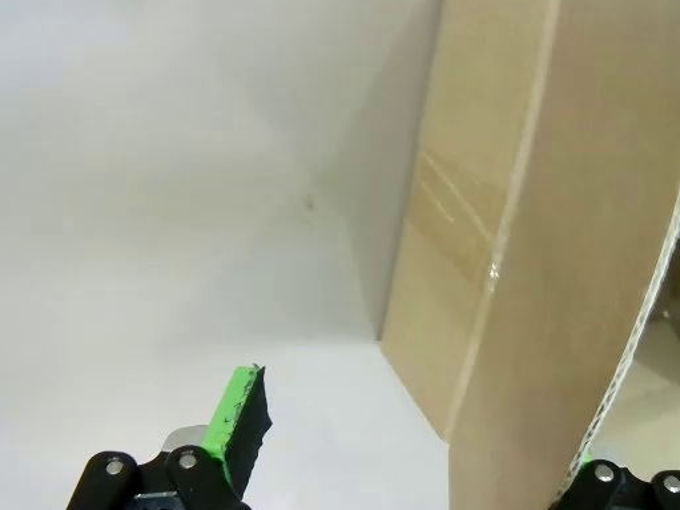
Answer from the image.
I'd like to know how much farther pixel (229,350) is than pixel (31,93) from where the camera is. Measure in cm. Answer in JSON. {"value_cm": 9.1}
Q: distance between pixel (31,93) and pixel (229,350) in cm? Answer in JSON. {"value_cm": 19.3}
For the log: distance between pixel (459,313) and pixel (451,181) in cm? Answer in JSON. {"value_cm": 6.6}
Pixel (482,12) is how far from pixel (266,105) in cm? Answer in JSON. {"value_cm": 12.1}
distance camera pixel (451,181)
Measure in cm. Answer in JSON. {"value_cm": 23.6}
